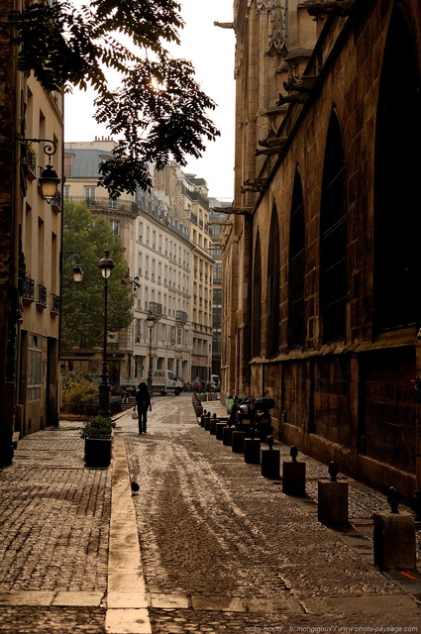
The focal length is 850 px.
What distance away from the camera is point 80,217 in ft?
184

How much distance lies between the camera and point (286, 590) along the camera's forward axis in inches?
223

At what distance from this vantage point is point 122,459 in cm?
1471

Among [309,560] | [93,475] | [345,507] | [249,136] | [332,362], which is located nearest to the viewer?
[309,560]

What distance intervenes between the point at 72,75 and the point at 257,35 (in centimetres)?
3387

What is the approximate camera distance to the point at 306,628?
4.80m

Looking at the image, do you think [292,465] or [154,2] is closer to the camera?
[154,2]

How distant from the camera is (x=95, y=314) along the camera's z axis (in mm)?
56500

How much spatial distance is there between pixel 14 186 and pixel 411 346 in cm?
764

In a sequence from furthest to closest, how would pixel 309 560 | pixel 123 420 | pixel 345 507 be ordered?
pixel 123 420, pixel 345 507, pixel 309 560

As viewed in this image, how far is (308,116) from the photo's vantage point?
58.7 ft

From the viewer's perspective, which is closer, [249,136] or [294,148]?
[294,148]

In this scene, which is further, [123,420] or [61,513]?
[123,420]

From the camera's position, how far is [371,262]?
11.5 meters

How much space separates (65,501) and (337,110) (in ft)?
27.8

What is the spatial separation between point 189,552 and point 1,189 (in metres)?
8.22

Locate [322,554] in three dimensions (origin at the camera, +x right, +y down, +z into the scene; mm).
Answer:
(909, 1926, 6871)

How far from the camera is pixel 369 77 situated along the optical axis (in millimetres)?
11938

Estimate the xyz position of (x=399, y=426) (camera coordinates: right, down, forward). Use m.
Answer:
(2.19, 1.27, 9.81)

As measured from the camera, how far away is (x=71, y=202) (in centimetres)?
5709

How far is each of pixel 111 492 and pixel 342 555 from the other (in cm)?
411

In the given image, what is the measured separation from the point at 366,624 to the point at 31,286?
16.4 metres

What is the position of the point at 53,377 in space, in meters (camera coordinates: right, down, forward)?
(-4.54, 1.77, 24.56)
